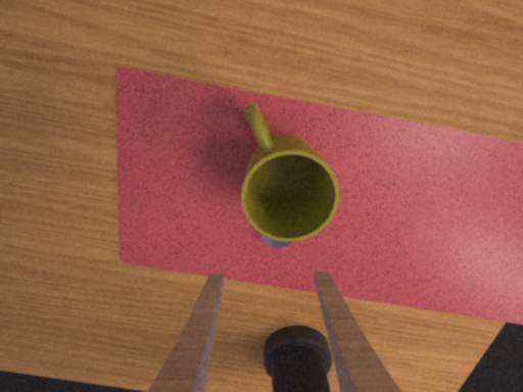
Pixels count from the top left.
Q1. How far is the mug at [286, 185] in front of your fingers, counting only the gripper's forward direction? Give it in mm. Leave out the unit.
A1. 176

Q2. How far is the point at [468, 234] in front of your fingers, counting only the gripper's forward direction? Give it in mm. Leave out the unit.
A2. 177

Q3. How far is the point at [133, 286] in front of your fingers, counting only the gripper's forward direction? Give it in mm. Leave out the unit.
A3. 182

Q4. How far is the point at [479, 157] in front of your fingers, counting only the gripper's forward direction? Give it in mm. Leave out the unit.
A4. 178

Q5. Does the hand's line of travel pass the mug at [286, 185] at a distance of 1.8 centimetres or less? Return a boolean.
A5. False

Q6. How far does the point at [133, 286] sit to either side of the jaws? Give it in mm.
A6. left 163

